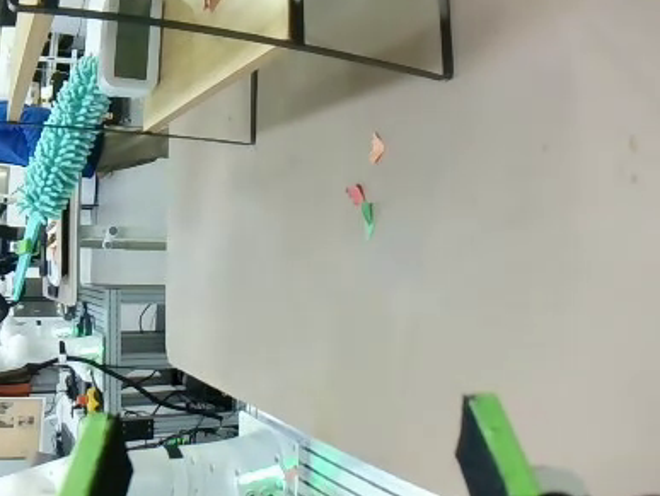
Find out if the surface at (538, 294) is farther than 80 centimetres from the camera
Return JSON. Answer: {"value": false}
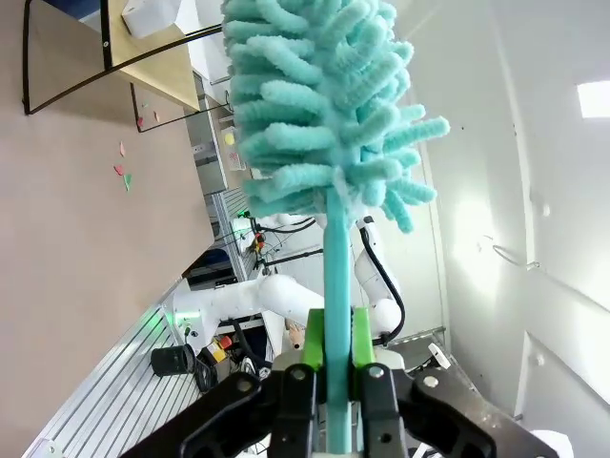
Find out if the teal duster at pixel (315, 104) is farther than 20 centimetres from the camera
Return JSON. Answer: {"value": false}
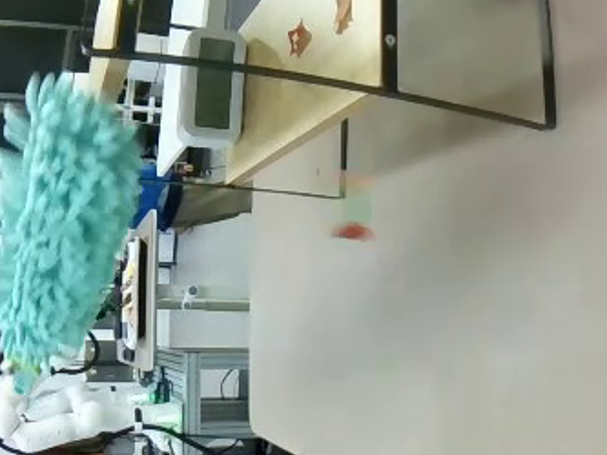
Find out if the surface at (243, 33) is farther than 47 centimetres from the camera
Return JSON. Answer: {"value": true}
